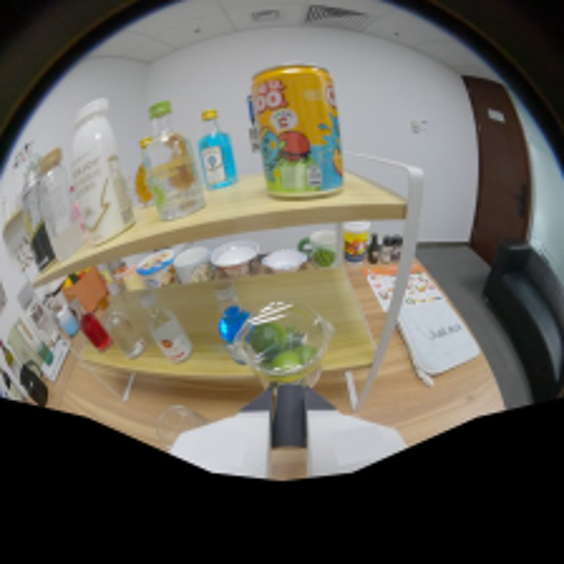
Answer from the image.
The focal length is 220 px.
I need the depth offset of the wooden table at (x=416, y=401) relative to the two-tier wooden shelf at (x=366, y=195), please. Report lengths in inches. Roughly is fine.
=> approximately 6 in
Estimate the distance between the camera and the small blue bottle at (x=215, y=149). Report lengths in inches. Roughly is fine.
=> approximately 8 in
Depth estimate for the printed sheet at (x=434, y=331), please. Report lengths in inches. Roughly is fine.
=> approximately 15 in
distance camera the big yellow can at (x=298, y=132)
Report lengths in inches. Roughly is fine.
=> approximately 4 in
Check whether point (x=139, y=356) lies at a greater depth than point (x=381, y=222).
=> no
